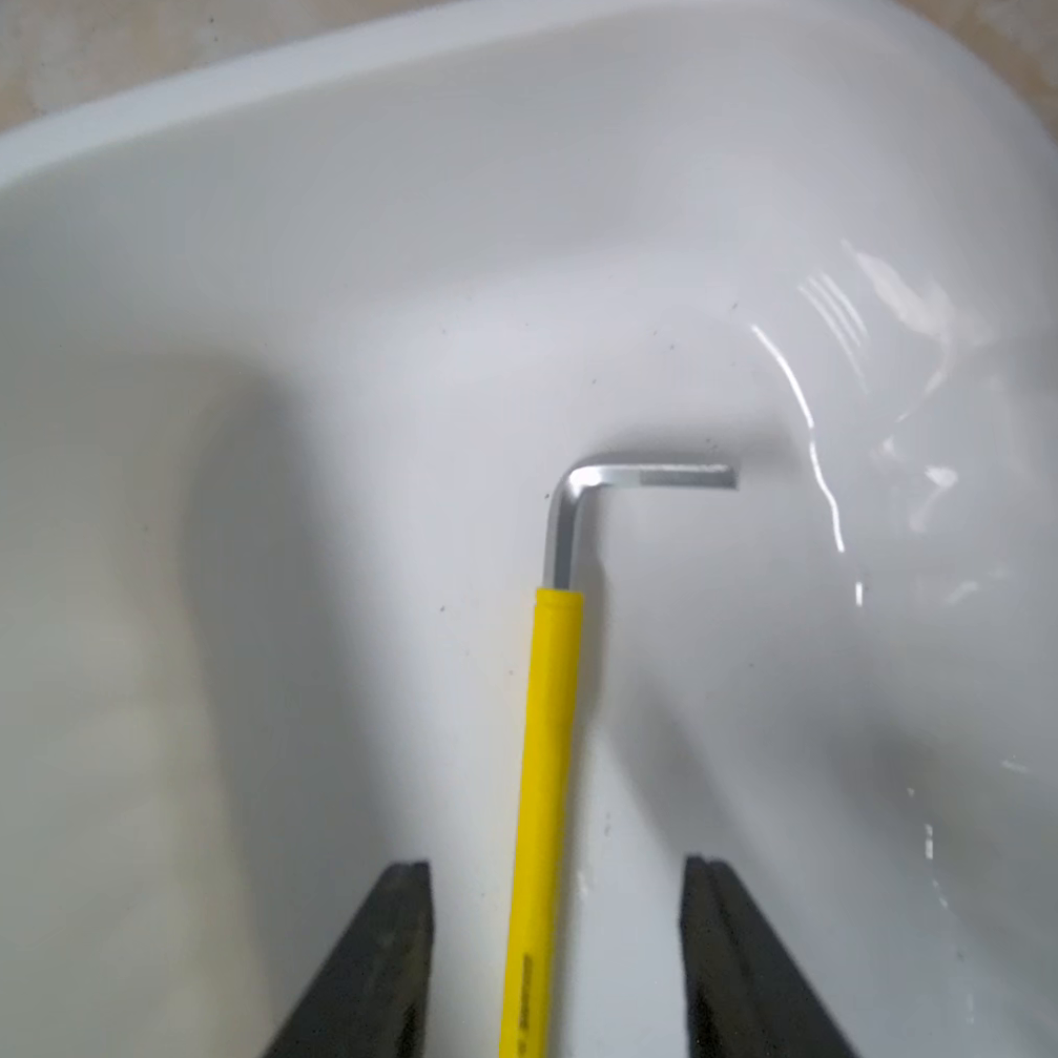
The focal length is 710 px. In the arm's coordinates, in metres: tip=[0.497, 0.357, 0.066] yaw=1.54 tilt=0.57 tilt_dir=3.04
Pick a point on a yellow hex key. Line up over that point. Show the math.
Yellow hex key: at (555, 622)
Spot straight below the gripper: (517, 817)
Offset right in the picture ≈ 0.007 m
Offset up in the picture ≈ 0.033 m
Picture right, in the arm's axes = (cos(yaw), sin(yaw)) = (cos(1.54), sin(1.54)) = (0.031, 1.000)
Picture up, in the arm's axes = (-sin(yaw), cos(yaw)) = (-1.000, 0.031)
Move = offset right × picture right + offset up × picture up = 0.007 × (0.031, 1.000) + 0.033 × (-1.000, 0.031) = (-0.033, 0.008) m
Target = tip + move = (0.497, 0.357) + (-0.033, 0.008) = (0.464, 0.365) m
Length of the move = √((-0.033)² + 0.008²) = 0.034 m
Lined up before the move (within 0.02 m)? 0.034 ≥ 0.02, so no
